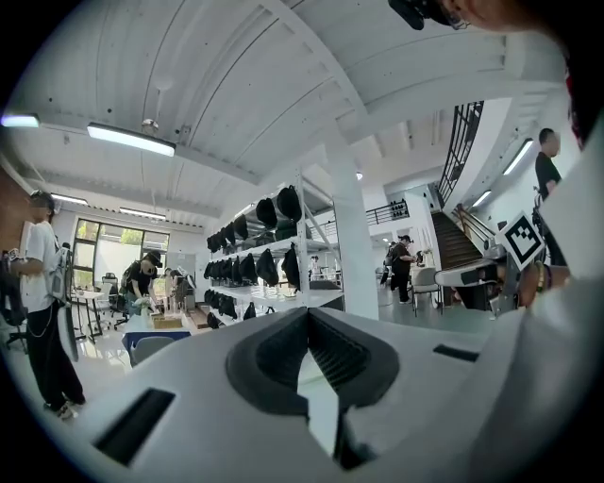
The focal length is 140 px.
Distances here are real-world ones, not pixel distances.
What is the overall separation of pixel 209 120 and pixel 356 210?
191.4 centimetres

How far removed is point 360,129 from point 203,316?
4.619m

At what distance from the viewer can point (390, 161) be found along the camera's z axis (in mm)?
5180

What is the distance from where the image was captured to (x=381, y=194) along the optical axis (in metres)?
6.278

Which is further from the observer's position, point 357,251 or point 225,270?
point 225,270

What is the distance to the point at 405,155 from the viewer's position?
472.4cm

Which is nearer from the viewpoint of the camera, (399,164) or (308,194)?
(308,194)

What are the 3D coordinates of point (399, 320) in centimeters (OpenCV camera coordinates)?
(156.8, 136.0, 189.0)

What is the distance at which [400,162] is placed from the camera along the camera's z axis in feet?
16.505

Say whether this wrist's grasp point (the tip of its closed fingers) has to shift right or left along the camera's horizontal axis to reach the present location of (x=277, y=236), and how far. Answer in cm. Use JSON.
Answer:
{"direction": "left", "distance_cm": 24.8}

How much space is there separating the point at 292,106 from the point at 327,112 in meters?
0.400

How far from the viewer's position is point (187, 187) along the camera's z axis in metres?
2.287

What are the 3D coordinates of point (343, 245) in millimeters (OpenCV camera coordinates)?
(328, 64, 1152)

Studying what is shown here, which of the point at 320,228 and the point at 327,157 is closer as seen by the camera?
the point at 320,228

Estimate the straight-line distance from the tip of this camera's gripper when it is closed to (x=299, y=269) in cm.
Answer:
73.6

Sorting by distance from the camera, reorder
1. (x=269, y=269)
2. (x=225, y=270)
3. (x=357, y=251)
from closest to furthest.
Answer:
(x=269, y=269), (x=357, y=251), (x=225, y=270)

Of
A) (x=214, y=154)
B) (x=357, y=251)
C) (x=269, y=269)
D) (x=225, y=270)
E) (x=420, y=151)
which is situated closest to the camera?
(x=269, y=269)

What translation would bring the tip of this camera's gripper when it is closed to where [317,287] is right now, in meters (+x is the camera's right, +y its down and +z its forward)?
(0.126, 0.451, 1.292)

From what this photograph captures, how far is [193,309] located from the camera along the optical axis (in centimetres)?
324.6

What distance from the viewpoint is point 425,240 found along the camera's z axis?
2.349 metres

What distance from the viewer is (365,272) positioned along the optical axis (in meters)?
1.039

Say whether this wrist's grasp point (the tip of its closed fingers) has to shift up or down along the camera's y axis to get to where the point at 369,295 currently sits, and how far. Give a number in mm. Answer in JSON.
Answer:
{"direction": "down", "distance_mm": 396}

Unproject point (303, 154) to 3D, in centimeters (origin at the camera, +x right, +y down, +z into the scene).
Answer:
(-1.4, -107.7, 166.6)

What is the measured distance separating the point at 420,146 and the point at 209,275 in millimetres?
7714

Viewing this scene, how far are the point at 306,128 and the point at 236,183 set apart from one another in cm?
167.3

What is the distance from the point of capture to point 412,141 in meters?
4.040

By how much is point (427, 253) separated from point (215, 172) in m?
3.854
